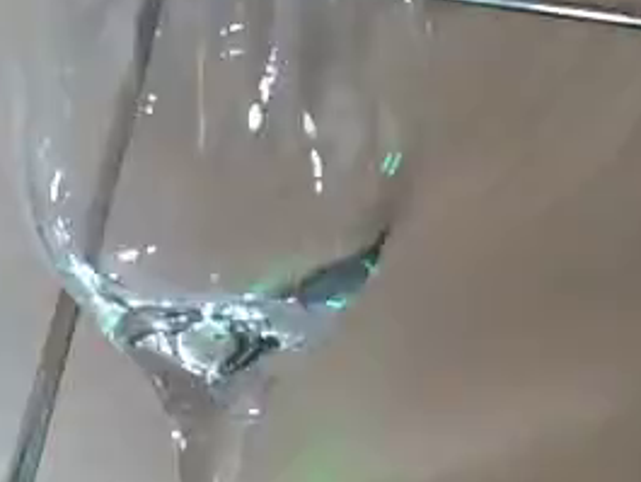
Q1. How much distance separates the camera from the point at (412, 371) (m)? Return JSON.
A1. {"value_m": 0.597}

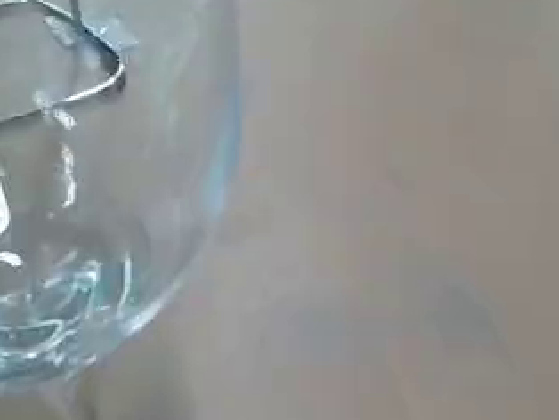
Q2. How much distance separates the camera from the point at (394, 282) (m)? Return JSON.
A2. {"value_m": 0.262}

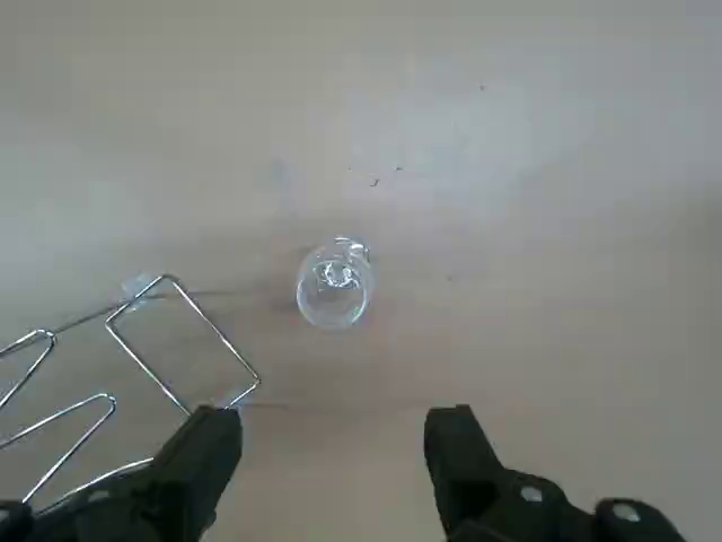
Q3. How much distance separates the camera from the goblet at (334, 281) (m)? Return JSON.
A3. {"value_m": 0.580}

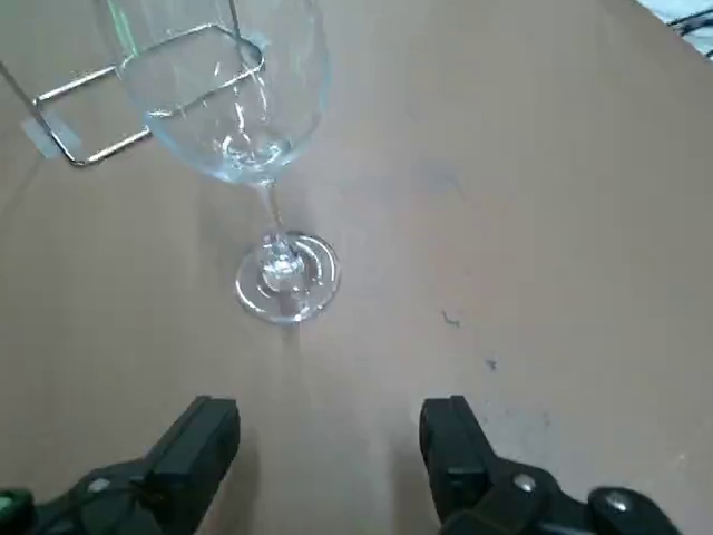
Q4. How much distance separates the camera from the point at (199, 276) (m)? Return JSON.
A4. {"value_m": 0.282}

